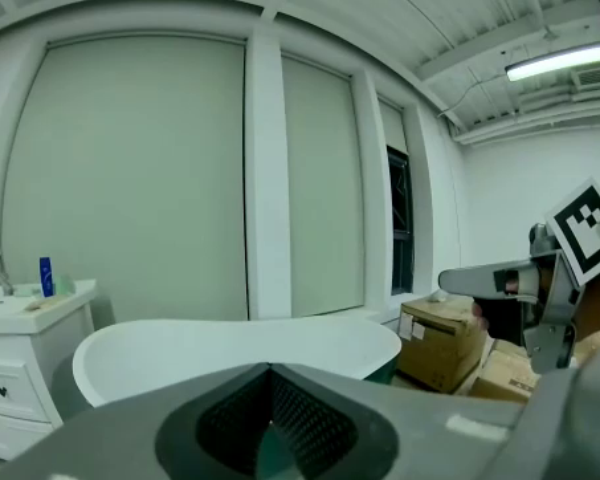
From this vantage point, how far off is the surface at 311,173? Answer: about 138 cm
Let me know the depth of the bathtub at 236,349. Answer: about 83 cm
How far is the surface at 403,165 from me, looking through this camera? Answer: about 203 cm
